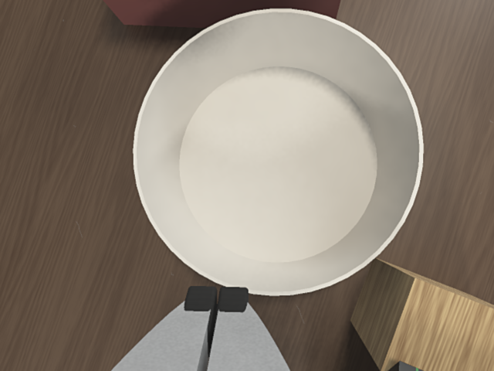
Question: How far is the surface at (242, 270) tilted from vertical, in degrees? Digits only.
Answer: 8

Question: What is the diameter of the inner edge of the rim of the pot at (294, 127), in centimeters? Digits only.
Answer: 13.4

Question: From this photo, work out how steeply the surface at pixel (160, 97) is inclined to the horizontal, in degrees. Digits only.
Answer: 85

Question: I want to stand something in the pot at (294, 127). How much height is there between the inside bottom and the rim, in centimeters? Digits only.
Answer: 5.0

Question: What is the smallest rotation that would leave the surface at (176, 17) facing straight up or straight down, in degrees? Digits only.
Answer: 90

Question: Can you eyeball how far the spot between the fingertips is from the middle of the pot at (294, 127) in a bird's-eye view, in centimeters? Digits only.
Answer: 5.8

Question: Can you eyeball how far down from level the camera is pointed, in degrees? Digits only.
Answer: 83

